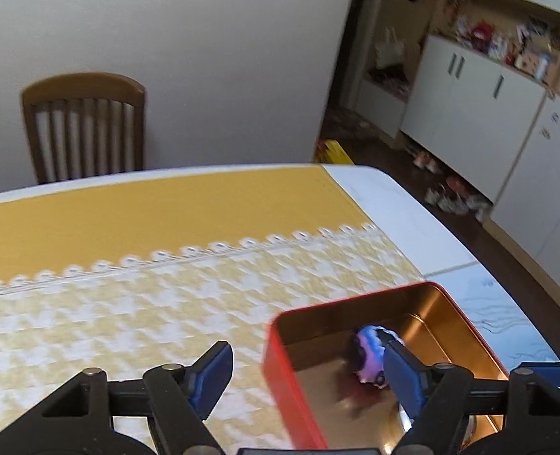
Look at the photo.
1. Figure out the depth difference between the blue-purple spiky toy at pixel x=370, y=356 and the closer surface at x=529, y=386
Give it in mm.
197
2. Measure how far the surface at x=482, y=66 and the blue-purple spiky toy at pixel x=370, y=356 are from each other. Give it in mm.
2243
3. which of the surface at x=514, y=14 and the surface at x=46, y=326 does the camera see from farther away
surface at x=514, y=14
